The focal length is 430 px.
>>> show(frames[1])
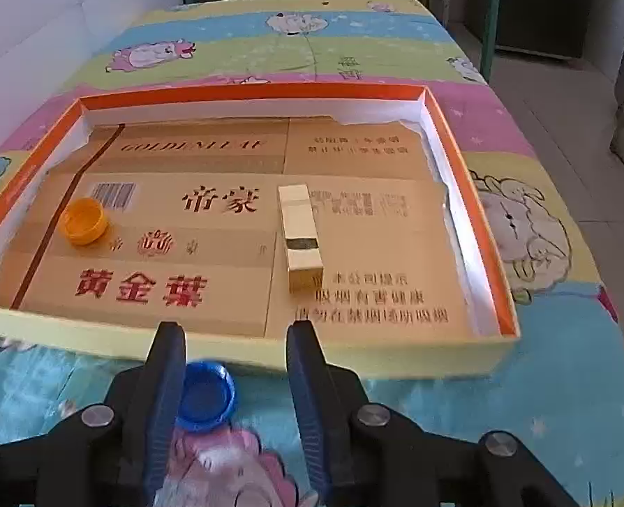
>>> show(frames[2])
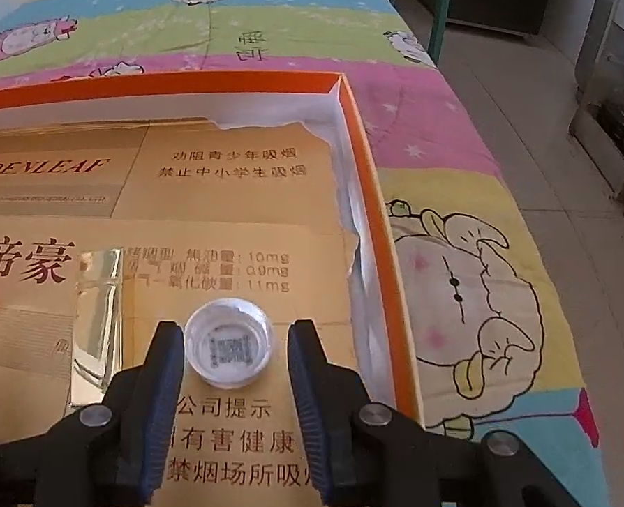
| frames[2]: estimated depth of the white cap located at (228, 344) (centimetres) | 14.2 |
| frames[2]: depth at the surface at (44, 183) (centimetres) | 18.9 |
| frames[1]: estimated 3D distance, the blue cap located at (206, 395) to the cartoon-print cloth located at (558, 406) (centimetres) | 16.8 |
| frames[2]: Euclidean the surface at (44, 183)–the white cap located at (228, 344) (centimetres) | 13.7 |
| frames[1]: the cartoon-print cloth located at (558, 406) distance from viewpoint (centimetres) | 17.5 |
